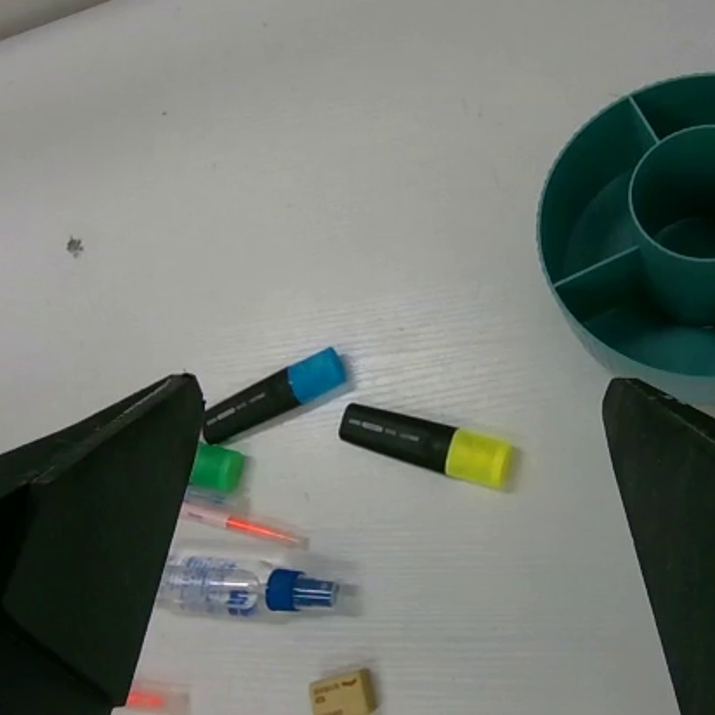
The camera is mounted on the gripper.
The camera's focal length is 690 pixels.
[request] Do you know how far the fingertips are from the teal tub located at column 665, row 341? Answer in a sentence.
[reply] From the fingertips, the distance to the teal tub comes to 0.239m.
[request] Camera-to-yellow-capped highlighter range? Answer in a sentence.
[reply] The yellow-capped highlighter is at a depth of 0.391m.
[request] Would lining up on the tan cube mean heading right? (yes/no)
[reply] No
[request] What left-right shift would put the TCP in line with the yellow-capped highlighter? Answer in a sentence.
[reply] Compared with the fingertips, the yellow-capped highlighter sits off to the side by 0.015m to the right.
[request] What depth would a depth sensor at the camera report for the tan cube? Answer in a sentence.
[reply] The camera is separated from the tan cube by 0.367m.
